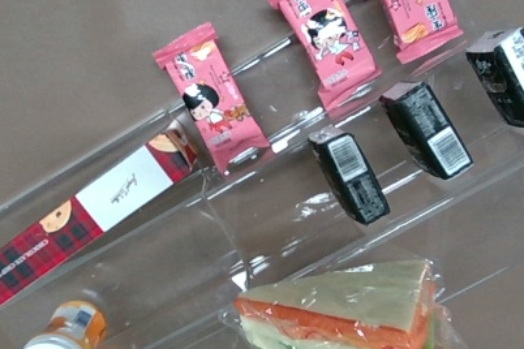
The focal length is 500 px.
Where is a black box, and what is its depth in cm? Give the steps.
Pixel: (416, 113)
Opposite edges: (405, 142), (447, 116)
Span in pixels = sqrt((447 - 405)^2 + (142 - 116)^2) = 49 px
Actual span: about 3.6 cm
Distance from the camera = focal length * actual span / span in pixels = 500 * 3.6 / 49 = 36.7 cm
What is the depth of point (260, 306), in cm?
36.7
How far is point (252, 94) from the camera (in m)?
0.506
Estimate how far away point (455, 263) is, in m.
0.537
